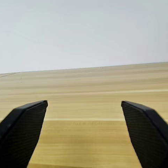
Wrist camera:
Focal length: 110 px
The range from the camera to the plain light wall at (81,31) is 54.2 centimetres.
From the plain light wall at (81,31) to point (41,43) it is 22.3 centimetres.
The z-distance from the camera to point (155,59) is 56.1 centimetres.
From where the picture was taken, point (54,92) is about 32.9 centimetres away.
Between point (90,119) and point (41,43), the greater distance from the camera belongs to point (41,43).
Point (159,79) sits 36.8 centimetres from the camera.
The z-distance from the camera to point (14,38) is 58.6 centimetres.
